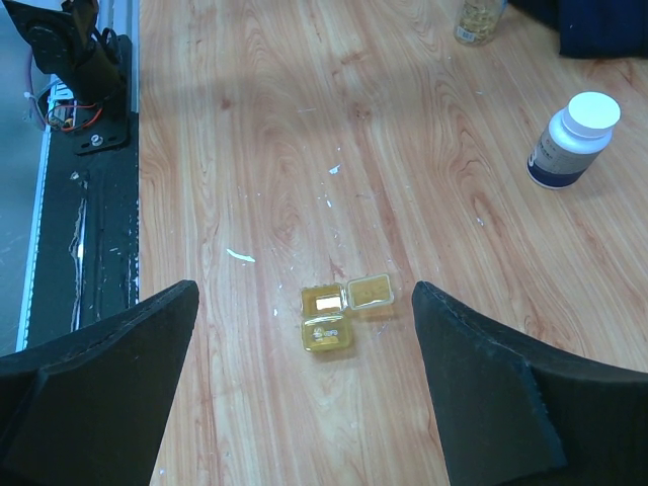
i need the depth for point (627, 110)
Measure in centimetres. ~42 cm
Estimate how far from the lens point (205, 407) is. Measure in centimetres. ~35 cm
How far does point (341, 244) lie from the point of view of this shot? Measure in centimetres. ~40 cm
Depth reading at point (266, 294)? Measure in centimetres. ~38 cm
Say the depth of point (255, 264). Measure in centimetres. ~40 cm
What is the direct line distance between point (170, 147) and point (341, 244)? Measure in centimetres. ~25 cm
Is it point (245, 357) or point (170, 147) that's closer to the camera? point (245, 357)
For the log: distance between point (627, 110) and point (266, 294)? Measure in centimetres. ~43 cm
